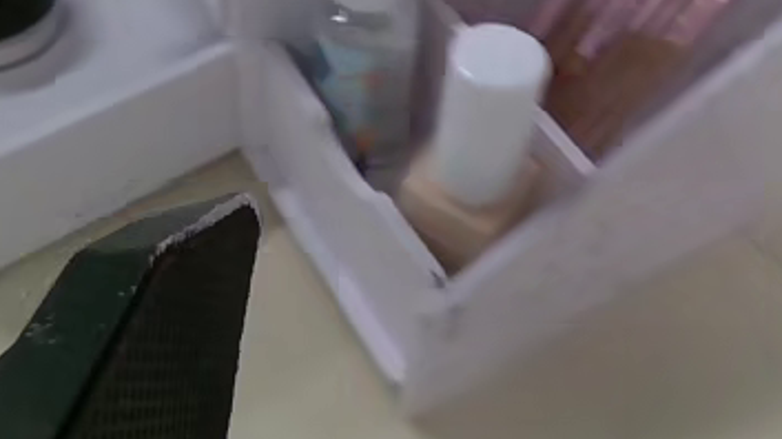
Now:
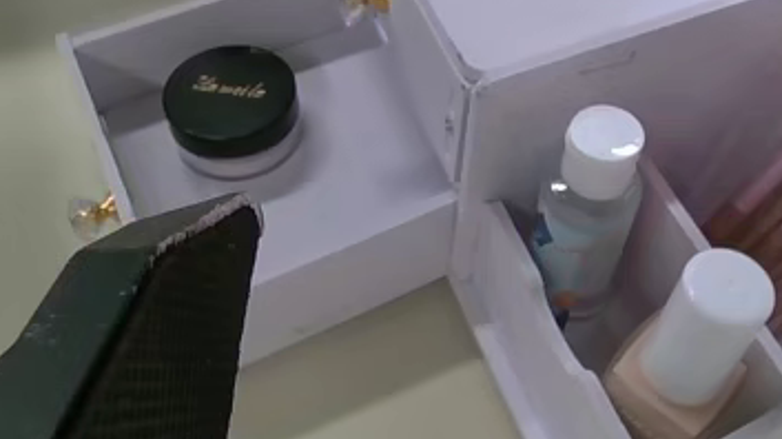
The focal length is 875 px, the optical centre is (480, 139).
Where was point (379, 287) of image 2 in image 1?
[164, 160]
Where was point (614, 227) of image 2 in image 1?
[394, 44]
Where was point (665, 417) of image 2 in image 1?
[461, 223]
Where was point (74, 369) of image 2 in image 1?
on the gripper
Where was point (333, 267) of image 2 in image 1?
[99, 132]
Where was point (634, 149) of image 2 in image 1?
out of view
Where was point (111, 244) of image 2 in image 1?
on the gripper
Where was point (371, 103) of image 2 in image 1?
out of view
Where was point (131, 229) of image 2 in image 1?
on the gripper
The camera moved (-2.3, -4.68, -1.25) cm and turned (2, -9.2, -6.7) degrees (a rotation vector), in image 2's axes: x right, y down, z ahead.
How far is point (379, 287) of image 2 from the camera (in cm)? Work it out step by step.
Match in image 1: (164, 160)
Lens distortion: small
With the camera's turn undone = (164, 160) rotated by (-2, 9.2, 6.7) degrees = (313, 162)
Shift in y = 162 - 287 = -125 px
Pixels from centre = 162 - 139 = 23 px
Depth = (focal length · move down - pixels from centre · move ahead) / shift = (875 · (-4.68) - 23 · (-1.25)) / (-125) = (-4095 - (-28.75)) / (-125) = -4066.25 / (-125) = 32.5 cm
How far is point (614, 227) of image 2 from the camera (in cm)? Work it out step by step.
Match in image 1: (394, 44)
Lens distortion: small
With the camera's turn undone = (394, 44) rotated by (-2, 9.2, 6.7) degrees = (544, 74)
Shift in y = 74 - 227 = -153 px
Pixels from centre = 74 - 139 = -65 px
Depth = (focal length · move down - pixels from centre · move ahead) / shift = (875 · (-4.68) - (-65) · (-1.25)) / (-153) = (-4095 - 81.25) / (-153) = -4176.25 / (-153) = 27.3 cm
